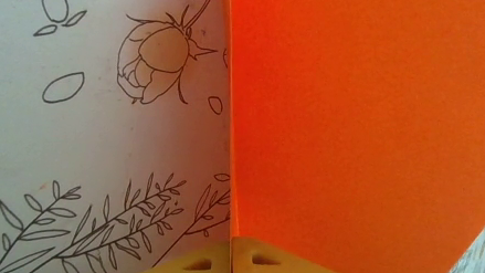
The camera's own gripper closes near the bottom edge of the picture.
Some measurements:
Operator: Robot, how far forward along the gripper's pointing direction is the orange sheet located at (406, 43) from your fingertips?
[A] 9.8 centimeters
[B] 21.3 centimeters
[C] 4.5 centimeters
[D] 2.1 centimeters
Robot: D
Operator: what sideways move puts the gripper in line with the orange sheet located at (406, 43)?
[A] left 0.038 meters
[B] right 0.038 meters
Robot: B
